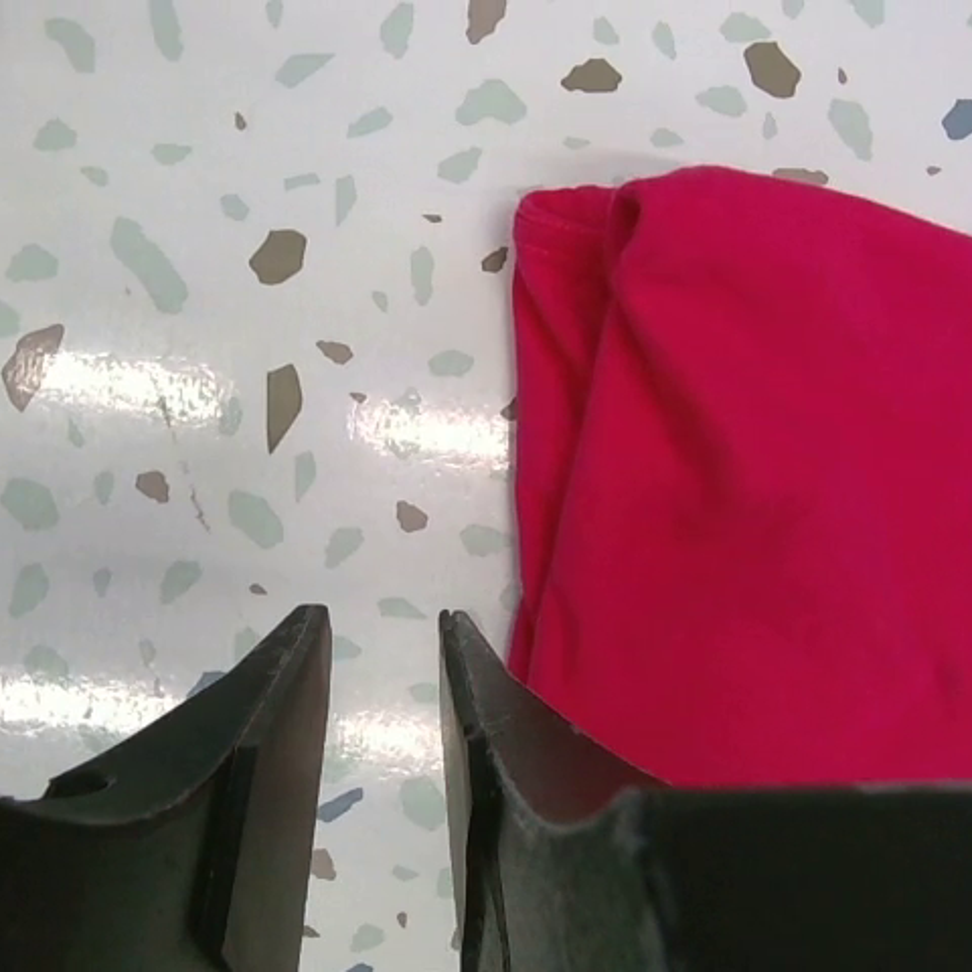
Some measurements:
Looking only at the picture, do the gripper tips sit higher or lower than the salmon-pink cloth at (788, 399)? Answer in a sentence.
The gripper tips are lower in the picture.
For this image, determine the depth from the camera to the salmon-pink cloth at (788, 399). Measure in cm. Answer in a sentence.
The salmon-pink cloth at (788, 399) appears at a camera distance of 24.4 cm.
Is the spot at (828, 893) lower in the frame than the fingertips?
Yes.
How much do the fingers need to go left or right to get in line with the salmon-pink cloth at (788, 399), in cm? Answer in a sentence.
Compared with the fingertips, the salmon-pink cloth at (788, 399) sits off to the side by 12.2 cm right.
